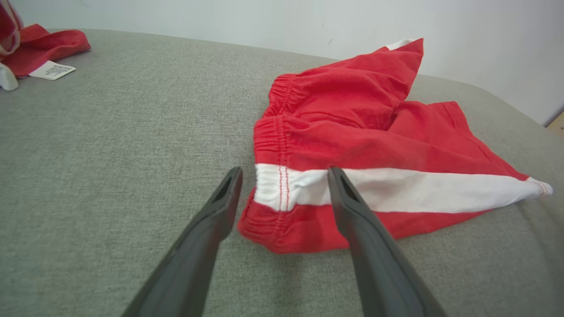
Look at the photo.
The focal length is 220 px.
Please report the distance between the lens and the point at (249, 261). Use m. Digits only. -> 0.117
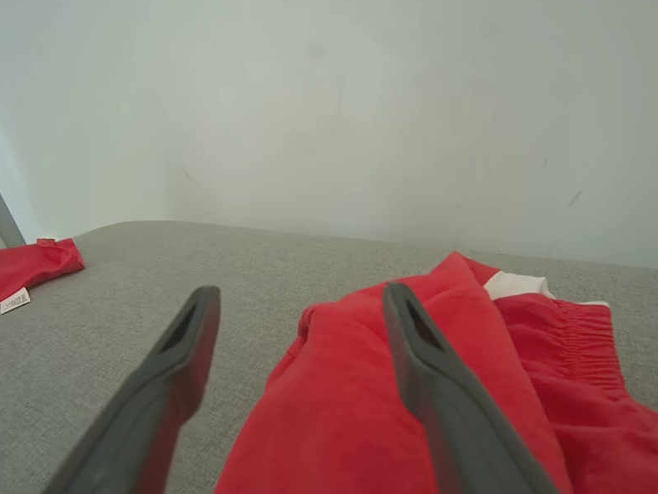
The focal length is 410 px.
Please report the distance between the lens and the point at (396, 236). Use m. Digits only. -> 0.527
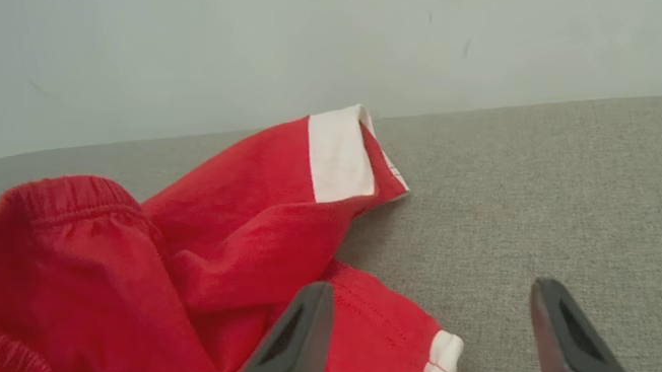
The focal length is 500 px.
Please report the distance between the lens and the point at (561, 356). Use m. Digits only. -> 0.076
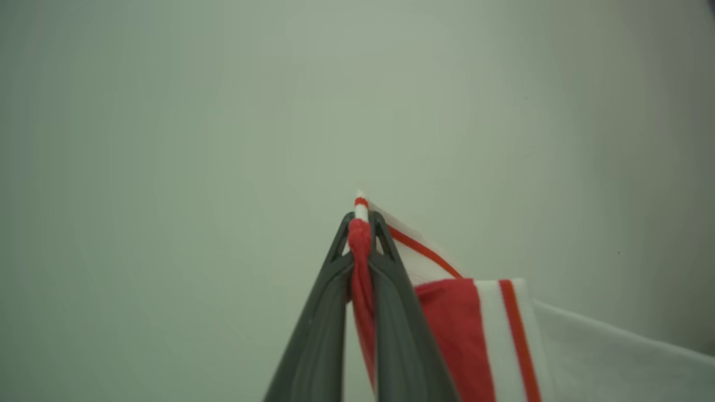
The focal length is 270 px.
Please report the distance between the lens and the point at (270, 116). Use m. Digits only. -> 0.467
